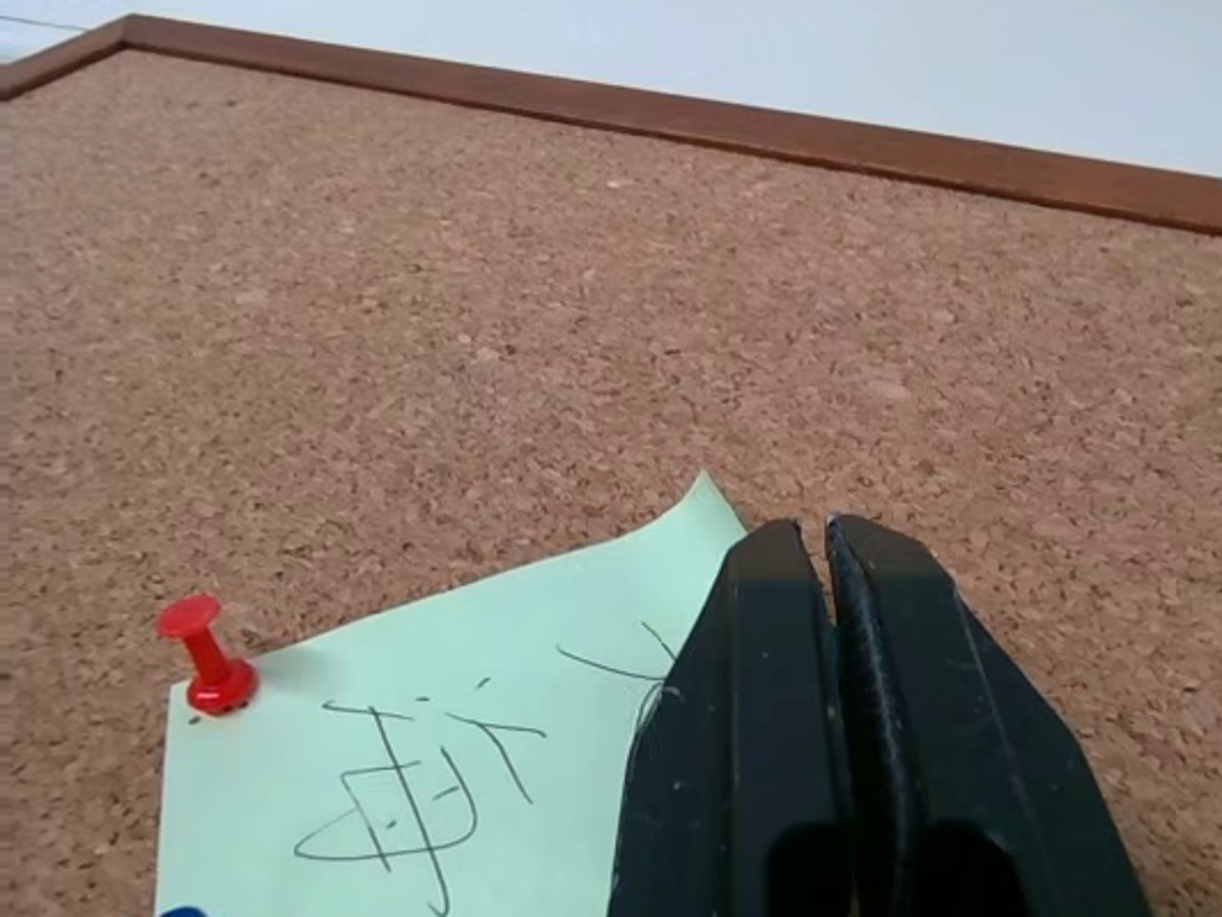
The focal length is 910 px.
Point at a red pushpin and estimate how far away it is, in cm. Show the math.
Position in the image: (221, 686)
Edge pixels: (179, 600), (233, 709)
Size in pixels = √((233 - 179)² + (709 - 600)²) = 122 px
Physical size ≈ 1.5 cm
Depth = focal length × physical size / size in pixels = 910 × 1.5 / 122 = 11.2 cm
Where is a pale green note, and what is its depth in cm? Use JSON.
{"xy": [501, 686], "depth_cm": 10.8}
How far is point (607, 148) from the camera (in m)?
0.204
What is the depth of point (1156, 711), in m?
0.101
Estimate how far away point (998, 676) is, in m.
0.069
